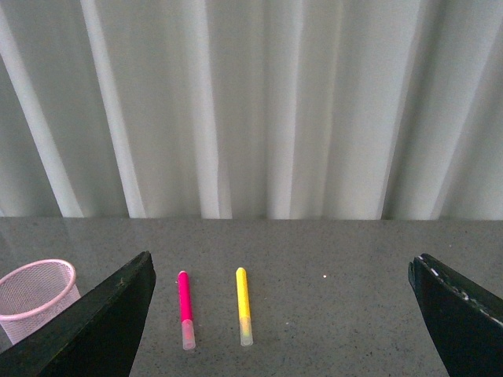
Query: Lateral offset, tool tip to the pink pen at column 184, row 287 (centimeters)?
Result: 11.0 left
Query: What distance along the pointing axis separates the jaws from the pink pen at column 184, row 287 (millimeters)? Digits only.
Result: 258
